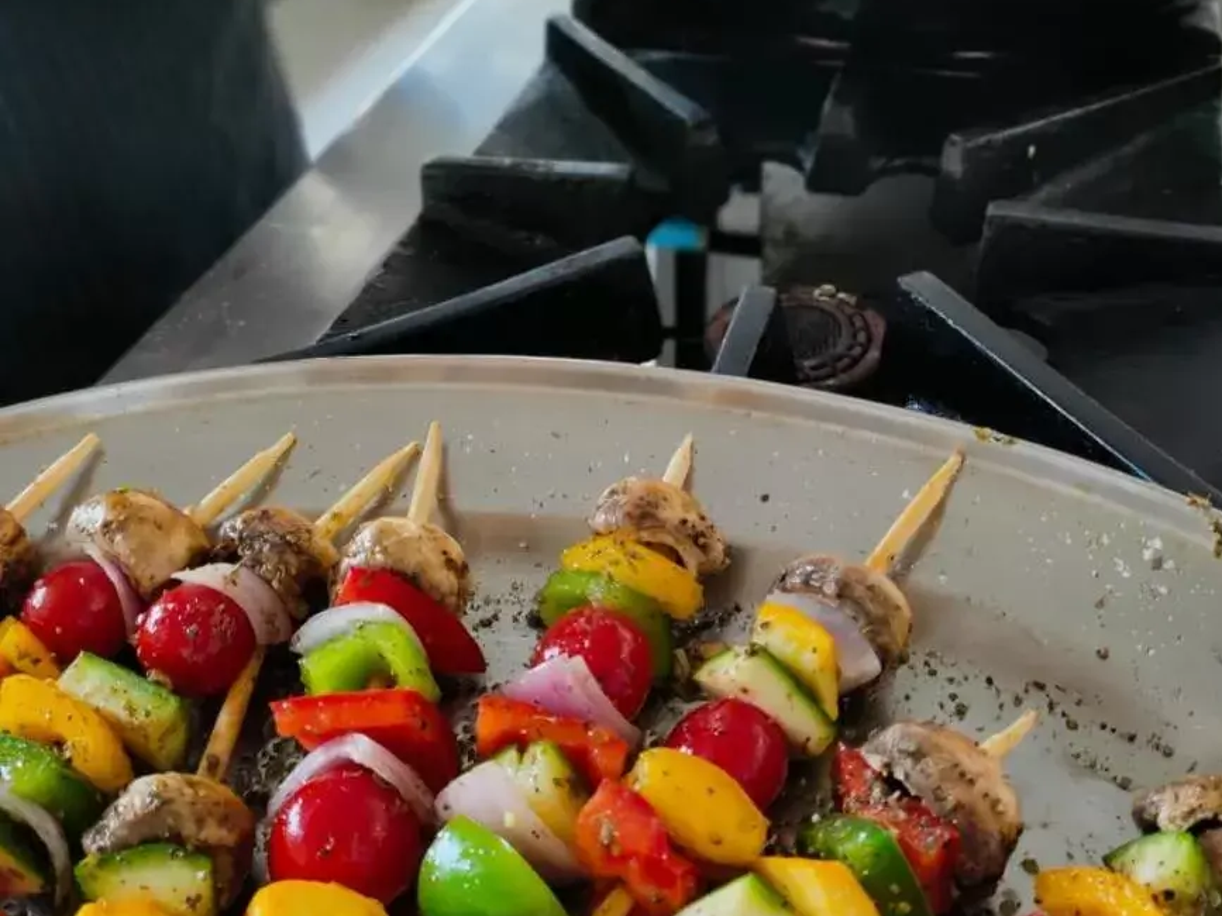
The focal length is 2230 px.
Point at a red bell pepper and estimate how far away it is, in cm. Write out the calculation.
Pixel: (375, 725)
Opposite edges: (272, 703), (455, 744)
Apparent size = sqrt((455 - 272)**2 + (744 - 703)**2) = 188 px
Physical size ~ 3.9 cm
Depth = focal length * physical size / apparent size = 2230 * 3.9 / 188 = 46.3 cm
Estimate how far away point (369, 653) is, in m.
0.47
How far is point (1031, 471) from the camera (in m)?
0.50
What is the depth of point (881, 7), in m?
0.63
